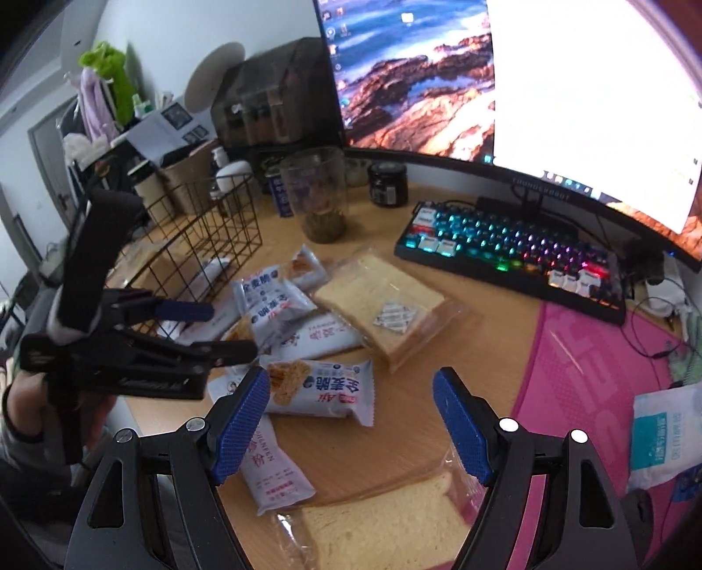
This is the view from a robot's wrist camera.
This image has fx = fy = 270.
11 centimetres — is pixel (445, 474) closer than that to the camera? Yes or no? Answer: no
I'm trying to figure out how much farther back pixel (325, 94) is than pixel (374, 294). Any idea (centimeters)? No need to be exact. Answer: 16
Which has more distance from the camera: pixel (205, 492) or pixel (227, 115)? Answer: pixel (227, 115)
